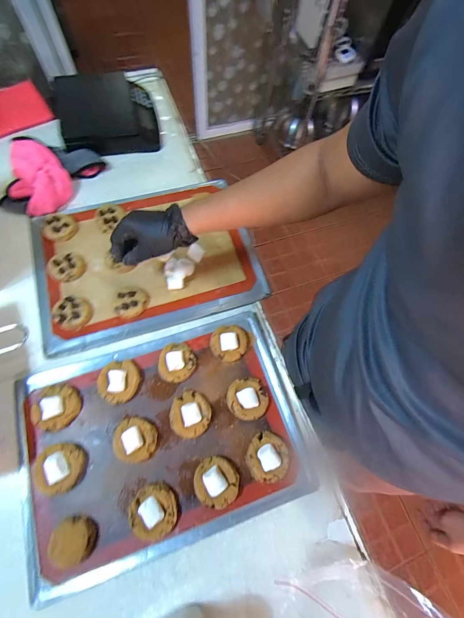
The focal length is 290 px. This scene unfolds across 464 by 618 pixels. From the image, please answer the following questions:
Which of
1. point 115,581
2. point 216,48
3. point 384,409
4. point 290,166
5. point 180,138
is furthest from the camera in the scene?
point 216,48

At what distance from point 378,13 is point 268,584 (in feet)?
7.337

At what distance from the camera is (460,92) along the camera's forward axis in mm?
156

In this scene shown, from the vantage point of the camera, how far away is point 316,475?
19.56 inches

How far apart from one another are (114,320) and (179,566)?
42.1cm

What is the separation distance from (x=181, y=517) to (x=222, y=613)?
0.458ft

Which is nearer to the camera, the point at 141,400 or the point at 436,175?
the point at 436,175

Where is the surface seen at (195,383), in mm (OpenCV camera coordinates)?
(-68, 138, 538)

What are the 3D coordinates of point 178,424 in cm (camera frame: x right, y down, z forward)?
(-9.0, 19.5, 49.3)

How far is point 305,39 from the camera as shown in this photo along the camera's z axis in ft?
3.676

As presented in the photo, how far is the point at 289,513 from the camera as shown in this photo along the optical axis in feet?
1.550

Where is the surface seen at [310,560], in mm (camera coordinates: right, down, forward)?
(121, 387, 447)

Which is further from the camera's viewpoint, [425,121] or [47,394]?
[47,394]

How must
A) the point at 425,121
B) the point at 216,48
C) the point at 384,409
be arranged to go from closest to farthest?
the point at 425,121
the point at 384,409
the point at 216,48

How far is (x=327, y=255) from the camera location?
1651 mm

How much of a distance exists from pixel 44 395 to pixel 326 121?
2131 mm

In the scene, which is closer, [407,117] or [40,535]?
[407,117]

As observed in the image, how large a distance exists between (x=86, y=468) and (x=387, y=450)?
17.76 inches

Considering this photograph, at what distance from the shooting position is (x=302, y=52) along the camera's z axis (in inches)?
54.97

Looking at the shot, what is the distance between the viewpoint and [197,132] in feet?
6.450

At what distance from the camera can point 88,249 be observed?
64.0cm

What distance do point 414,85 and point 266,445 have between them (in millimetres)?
473

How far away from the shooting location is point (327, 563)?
1.450 ft
